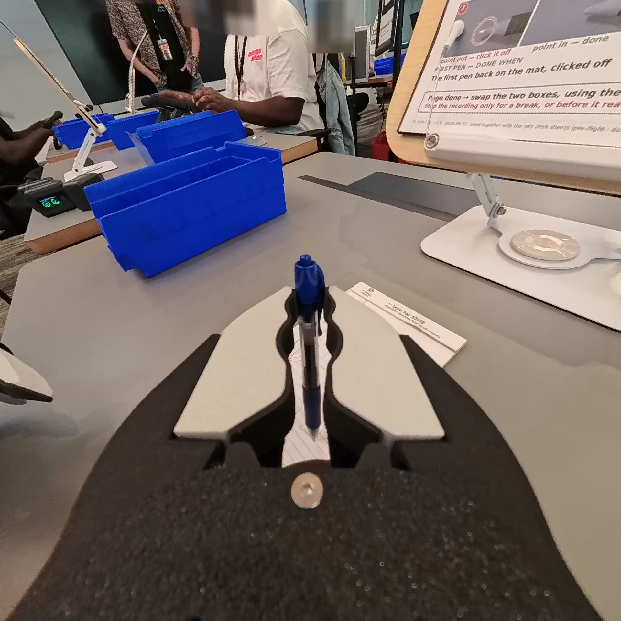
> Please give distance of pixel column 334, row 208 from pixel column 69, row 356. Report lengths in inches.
~17.1 in
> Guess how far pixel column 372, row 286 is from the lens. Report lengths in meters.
~0.307 m
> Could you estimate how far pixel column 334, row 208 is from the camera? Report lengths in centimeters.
~47.3 cm
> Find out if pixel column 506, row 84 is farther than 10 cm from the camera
yes
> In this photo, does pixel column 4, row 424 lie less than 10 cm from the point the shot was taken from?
no
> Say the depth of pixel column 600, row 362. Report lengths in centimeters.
~20.2 cm
